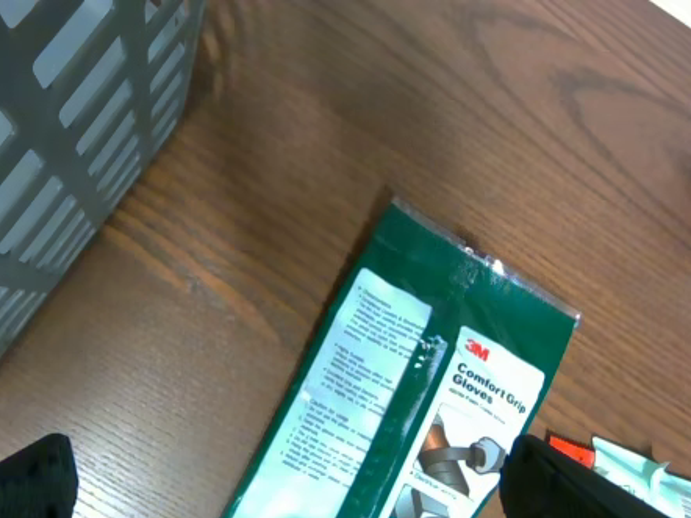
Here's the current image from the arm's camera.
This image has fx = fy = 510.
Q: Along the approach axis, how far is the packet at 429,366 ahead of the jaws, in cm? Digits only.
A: 16.6
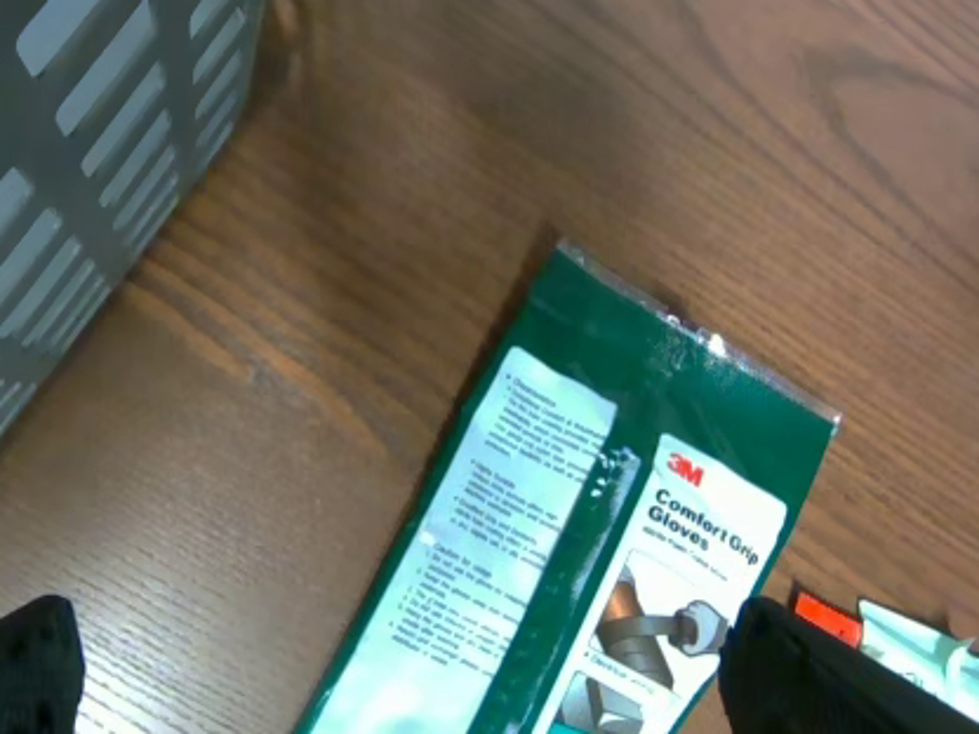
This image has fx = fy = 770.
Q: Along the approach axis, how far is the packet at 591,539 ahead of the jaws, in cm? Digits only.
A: 15.6
